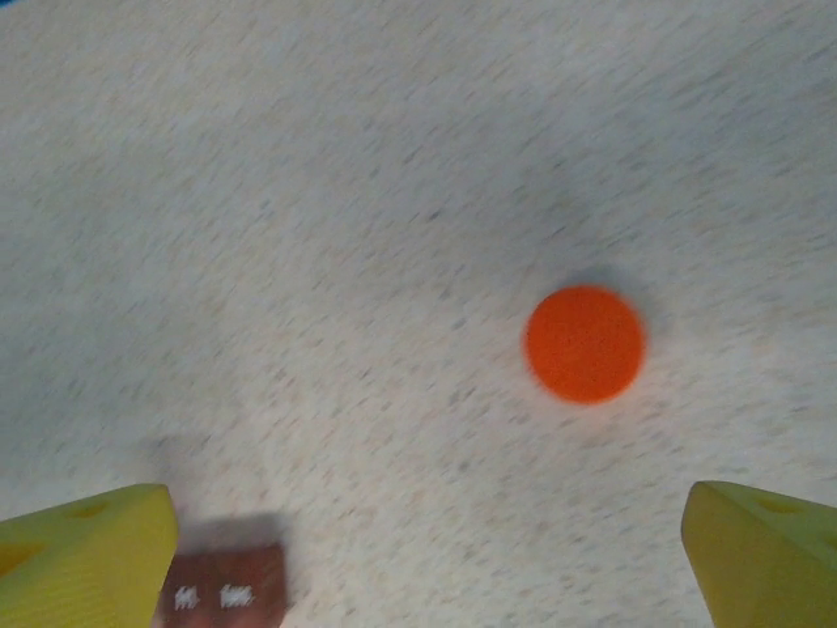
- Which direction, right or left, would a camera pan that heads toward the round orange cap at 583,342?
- Right
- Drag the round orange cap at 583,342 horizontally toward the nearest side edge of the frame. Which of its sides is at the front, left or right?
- Right
